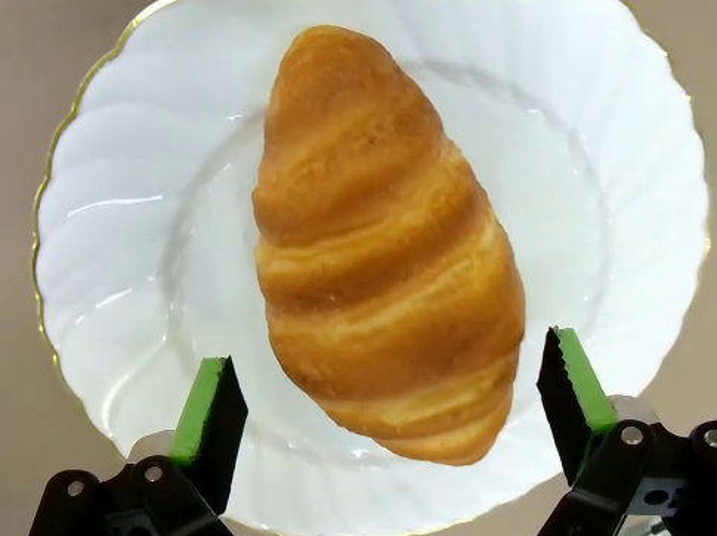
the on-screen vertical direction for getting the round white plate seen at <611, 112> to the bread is down
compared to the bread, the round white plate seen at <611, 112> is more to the right in this shot.
